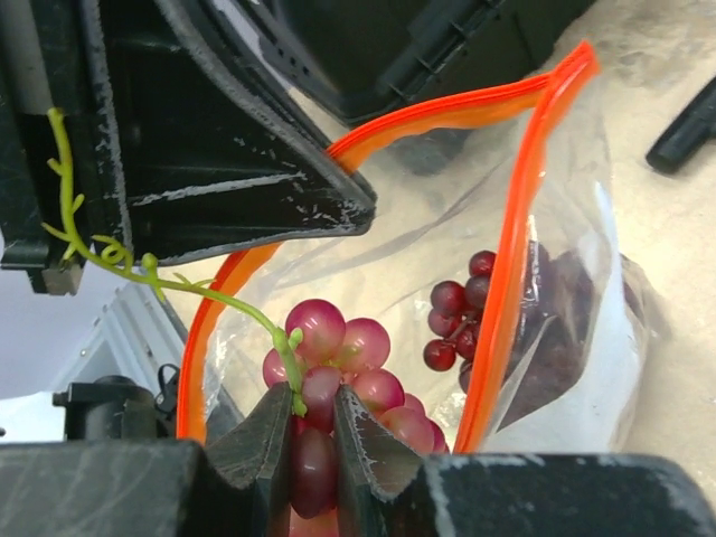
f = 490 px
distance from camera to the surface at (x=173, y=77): 0.115 m
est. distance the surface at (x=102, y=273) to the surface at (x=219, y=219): 0.541 m
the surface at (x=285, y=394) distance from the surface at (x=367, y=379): 0.029 m
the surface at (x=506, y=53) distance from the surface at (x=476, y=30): 0.062 m
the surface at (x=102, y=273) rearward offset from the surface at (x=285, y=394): 0.483 m
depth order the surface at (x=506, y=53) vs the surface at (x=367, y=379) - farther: the surface at (x=506, y=53)
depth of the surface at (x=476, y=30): 0.327 m
